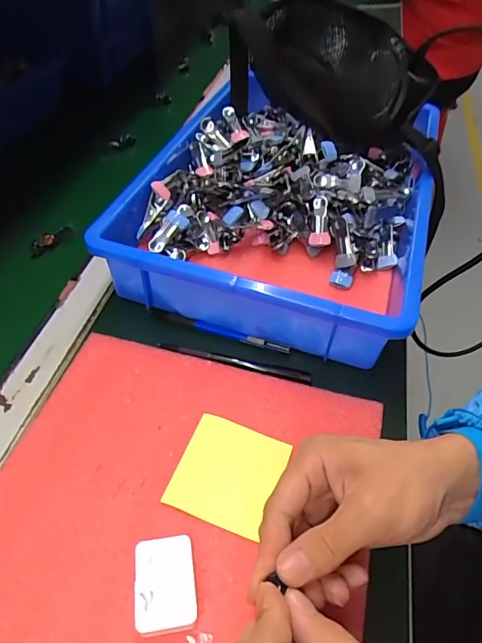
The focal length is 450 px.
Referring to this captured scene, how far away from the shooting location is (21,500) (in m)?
0.315

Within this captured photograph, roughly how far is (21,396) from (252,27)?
1.669ft

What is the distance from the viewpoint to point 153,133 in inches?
34.49

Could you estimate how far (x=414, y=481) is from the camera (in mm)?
251

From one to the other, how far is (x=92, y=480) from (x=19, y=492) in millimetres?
50

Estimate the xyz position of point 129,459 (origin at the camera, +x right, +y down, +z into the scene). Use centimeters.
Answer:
(-8.3, 10.3, 33.9)

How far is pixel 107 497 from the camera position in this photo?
0.320m

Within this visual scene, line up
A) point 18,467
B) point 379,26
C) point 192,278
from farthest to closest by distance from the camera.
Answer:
1. point 379,26
2. point 192,278
3. point 18,467

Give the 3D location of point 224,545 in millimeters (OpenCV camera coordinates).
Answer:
(-11, 151, 304)

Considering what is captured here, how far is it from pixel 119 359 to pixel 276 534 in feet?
0.695

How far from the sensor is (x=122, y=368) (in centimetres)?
39.3

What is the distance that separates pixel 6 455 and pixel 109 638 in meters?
0.153

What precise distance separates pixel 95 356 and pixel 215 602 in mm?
216

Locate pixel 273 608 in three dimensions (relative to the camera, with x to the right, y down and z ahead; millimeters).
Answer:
(15, 135, 213)

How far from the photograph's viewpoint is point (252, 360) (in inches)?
16.10

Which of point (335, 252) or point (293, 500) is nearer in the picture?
point (293, 500)

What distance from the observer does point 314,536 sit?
0.806 feet

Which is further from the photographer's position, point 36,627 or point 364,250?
point 364,250

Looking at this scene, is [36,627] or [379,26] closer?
[36,627]

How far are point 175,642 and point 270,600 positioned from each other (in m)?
0.089

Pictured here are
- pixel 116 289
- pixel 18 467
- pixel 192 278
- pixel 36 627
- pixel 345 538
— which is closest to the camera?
pixel 345 538

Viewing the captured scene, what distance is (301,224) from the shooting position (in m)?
0.483

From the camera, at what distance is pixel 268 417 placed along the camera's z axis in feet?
1.207
